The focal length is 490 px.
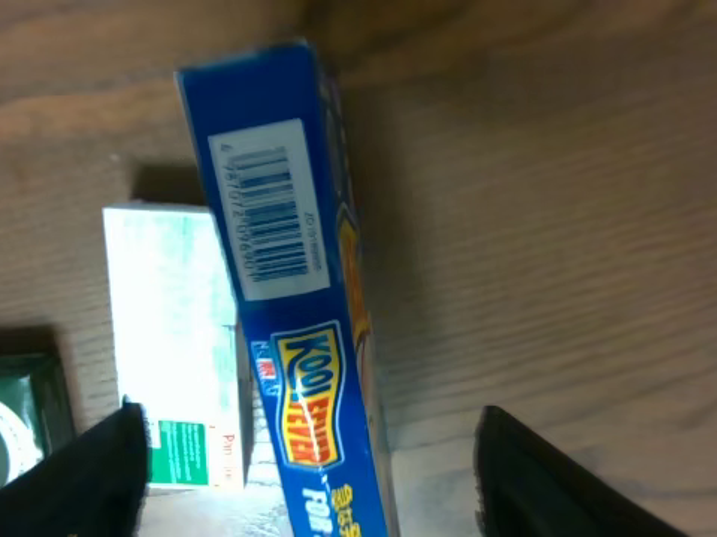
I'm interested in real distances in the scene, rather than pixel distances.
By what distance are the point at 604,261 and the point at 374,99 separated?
120 mm

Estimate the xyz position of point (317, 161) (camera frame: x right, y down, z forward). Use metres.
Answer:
(-0.008, -0.021, 0.096)

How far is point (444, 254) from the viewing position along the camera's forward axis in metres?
0.208

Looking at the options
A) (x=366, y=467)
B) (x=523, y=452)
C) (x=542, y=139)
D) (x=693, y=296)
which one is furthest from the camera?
(x=693, y=296)

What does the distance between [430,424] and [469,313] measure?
0.183 feet

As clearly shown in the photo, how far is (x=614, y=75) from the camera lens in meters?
0.197

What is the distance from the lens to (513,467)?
90 millimetres

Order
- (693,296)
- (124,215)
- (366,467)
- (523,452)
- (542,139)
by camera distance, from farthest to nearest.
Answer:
(693,296) > (542,139) > (124,215) > (366,467) > (523,452)

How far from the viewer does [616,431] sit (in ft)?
0.782

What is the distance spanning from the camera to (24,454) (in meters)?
0.186

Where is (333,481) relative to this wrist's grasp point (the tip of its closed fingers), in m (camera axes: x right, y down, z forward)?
(0.004, 0.014, 0.016)

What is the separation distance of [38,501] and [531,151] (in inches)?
7.70

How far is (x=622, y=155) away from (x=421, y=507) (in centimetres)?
18.2

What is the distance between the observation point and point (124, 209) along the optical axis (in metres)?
0.166

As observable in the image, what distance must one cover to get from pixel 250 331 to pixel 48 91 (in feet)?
0.483

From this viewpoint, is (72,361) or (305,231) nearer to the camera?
(305,231)

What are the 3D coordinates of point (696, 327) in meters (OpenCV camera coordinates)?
(0.149, 0.026, 0.228)

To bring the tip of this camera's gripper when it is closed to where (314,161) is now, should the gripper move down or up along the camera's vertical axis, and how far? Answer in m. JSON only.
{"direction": "up", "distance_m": 0.056}

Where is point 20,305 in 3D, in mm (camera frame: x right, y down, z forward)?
(-146, 16, 195)

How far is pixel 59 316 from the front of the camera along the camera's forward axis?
19.8 cm

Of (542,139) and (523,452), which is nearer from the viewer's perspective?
(523,452)

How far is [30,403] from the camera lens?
18.2cm

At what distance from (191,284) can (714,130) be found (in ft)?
0.704

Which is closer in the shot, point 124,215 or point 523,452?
point 523,452

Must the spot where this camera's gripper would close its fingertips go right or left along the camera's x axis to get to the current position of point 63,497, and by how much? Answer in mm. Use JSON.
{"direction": "left", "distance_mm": 34}

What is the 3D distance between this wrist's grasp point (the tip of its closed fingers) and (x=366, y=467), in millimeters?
25

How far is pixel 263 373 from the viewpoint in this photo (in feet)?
0.343
